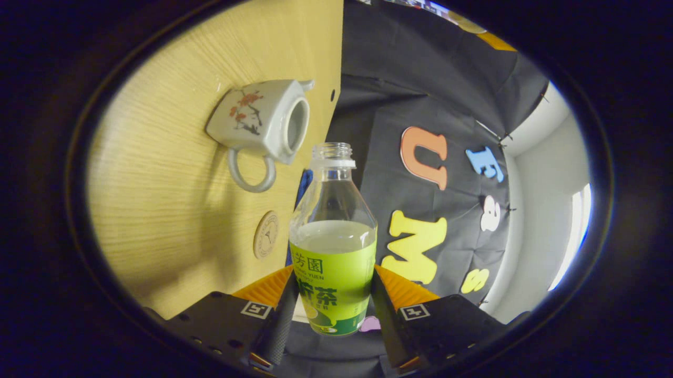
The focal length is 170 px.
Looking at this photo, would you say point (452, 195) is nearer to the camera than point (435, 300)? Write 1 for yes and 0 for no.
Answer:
0
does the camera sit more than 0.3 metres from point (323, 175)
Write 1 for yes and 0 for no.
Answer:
0
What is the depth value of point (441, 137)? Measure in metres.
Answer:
0.803 metres
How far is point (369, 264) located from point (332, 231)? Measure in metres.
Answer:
0.041 metres
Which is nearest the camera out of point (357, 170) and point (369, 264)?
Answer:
point (369, 264)
